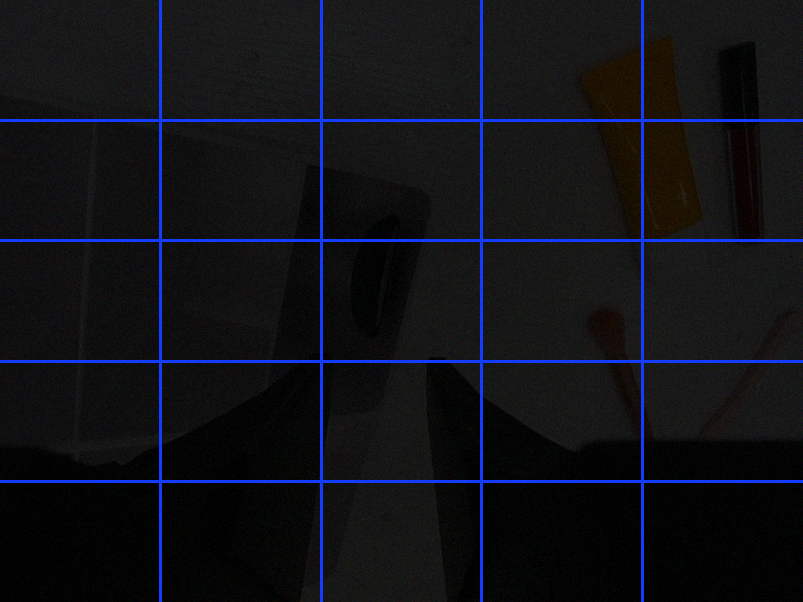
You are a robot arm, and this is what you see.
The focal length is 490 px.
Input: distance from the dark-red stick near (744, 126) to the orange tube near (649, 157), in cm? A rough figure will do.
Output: The distance from the dark-red stick near (744, 126) to the orange tube near (649, 157) is 5 cm.
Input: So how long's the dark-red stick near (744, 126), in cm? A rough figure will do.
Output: Along its longest axis, the dark-red stick near (744, 126) measures 10 cm.
